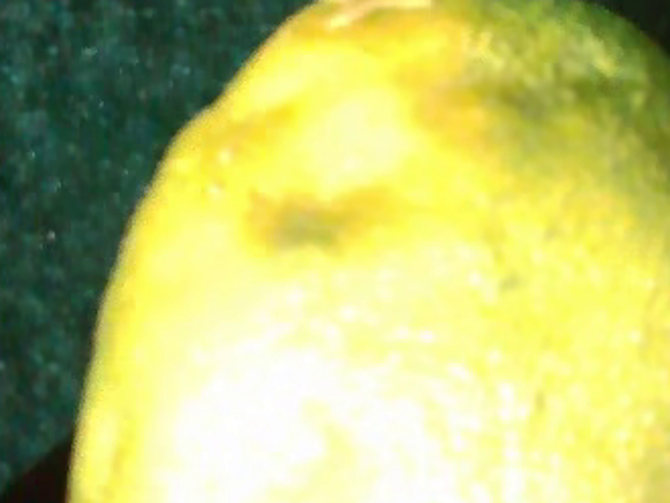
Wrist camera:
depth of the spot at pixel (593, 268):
7.2 cm
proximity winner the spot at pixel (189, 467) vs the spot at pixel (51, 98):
the spot at pixel (189, 467)
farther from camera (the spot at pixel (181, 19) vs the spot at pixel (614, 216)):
the spot at pixel (181, 19)
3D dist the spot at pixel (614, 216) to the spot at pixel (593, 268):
0.4 cm
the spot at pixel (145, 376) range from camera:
7.9 cm
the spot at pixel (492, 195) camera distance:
7.4 cm
